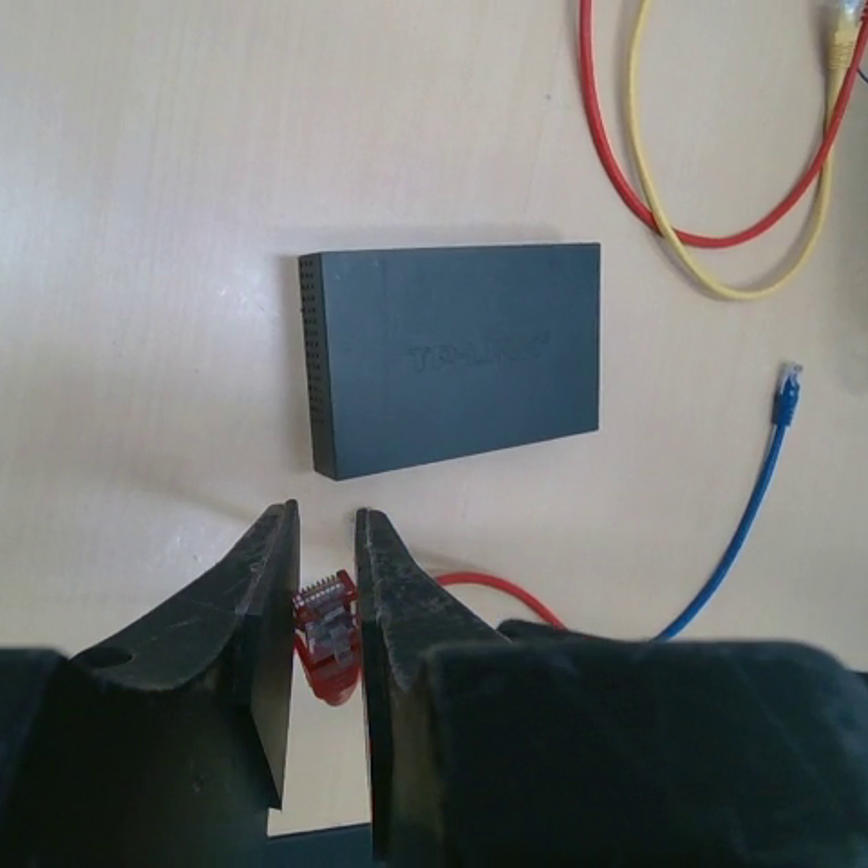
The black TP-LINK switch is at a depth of 12.9 in.
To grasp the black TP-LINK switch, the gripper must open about 3.8 in.
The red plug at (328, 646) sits 5.8 in from the camera.
